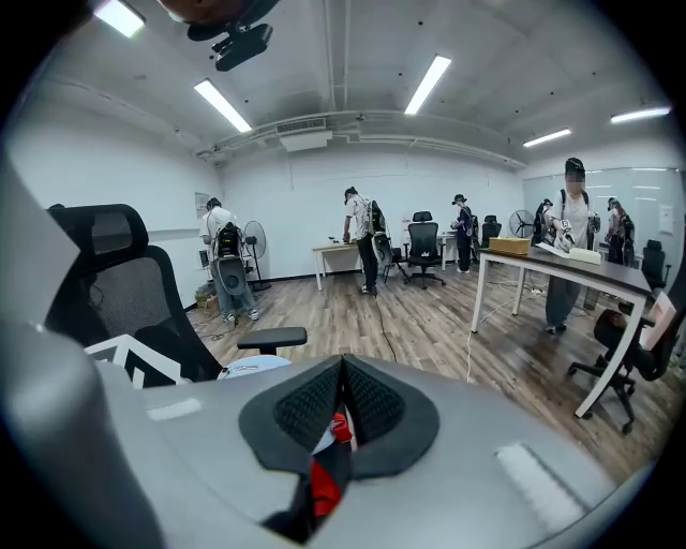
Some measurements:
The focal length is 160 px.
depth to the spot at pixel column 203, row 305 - 2.451 m
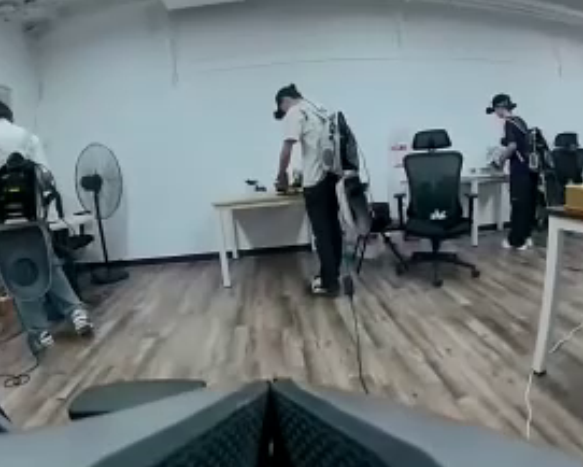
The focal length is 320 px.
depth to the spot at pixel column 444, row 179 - 2.717 m
